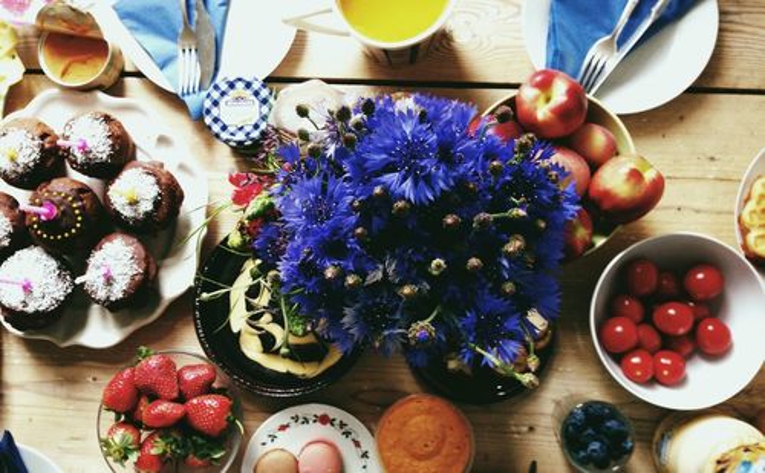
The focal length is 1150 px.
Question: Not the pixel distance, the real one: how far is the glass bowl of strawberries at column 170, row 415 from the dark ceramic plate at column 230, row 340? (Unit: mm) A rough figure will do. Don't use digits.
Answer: Ninety-seven millimetres.

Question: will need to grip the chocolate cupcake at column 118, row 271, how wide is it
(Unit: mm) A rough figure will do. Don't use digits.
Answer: Sixty-five millimetres.

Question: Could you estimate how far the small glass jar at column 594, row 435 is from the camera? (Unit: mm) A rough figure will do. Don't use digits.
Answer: One thousand eighty-five millimetres.

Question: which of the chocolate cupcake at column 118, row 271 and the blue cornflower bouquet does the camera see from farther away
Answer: The chocolate cupcake.

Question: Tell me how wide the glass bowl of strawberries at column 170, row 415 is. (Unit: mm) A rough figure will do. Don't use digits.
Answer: One hundred thirty-seven millimetres.

